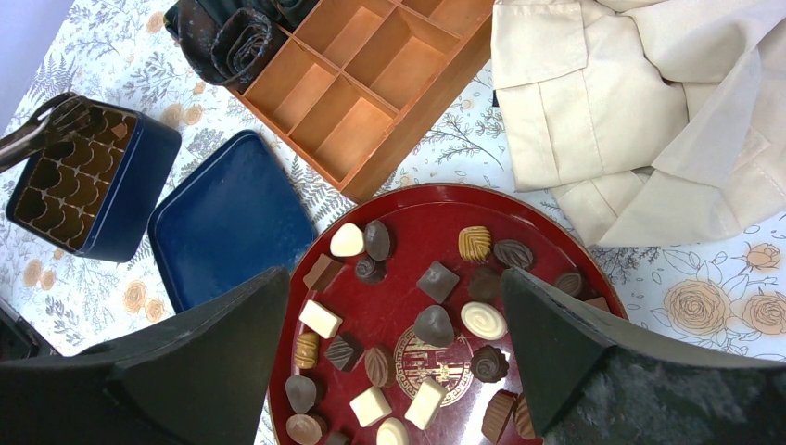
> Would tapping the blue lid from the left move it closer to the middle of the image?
Yes
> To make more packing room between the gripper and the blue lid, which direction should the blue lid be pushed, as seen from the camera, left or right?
Left
